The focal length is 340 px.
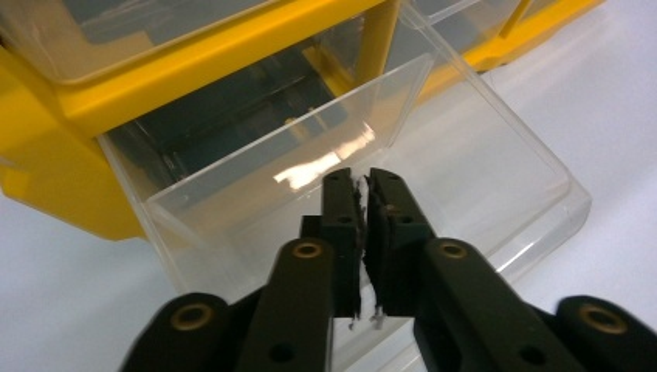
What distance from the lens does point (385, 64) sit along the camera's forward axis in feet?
0.526

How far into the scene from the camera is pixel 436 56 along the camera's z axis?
127mm

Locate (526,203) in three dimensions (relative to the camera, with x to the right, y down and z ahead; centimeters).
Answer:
(12.7, 1.1, 21.4)

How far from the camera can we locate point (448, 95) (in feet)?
0.798

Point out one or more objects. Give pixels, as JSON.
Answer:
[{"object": "clear drawer", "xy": [481, 155]}]

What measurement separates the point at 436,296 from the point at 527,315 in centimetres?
1.6

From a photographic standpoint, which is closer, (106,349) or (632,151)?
(106,349)

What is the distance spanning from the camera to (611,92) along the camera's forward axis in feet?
0.828

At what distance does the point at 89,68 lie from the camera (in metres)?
0.085

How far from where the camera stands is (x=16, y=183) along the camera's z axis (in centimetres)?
8.7

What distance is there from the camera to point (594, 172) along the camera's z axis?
22.6 cm

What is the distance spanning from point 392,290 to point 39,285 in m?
0.201

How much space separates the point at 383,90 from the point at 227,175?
67 millimetres

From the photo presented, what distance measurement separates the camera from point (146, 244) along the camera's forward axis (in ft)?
0.632

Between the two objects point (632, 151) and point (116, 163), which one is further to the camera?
point (632, 151)

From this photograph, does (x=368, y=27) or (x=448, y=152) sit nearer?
(x=368, y=27)

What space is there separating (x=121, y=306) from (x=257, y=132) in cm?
12.3

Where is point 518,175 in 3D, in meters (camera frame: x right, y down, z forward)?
(0.125, -0.007, 0.221)
